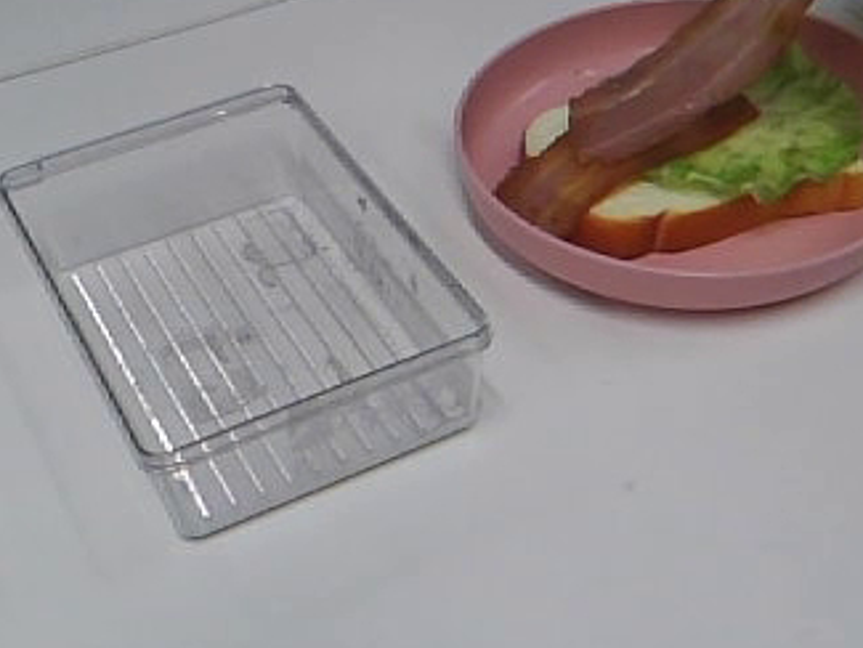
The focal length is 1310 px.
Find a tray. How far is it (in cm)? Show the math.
Pixel: (277, 335)
Endpoints: (97, 373), (397, 214)
Span in the image = √((397 - 97)² + (373 - 214)²) = 340 px
Physical span ≈ 13.7 cm
Depth = focal length × physical span / span in the image = 1310 × 13.7 / 340 = 52.8 cm
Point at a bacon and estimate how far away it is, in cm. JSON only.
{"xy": [558, 184], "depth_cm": 55.7}
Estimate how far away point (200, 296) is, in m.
0.56
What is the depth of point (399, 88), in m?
0.66
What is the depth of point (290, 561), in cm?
46.1
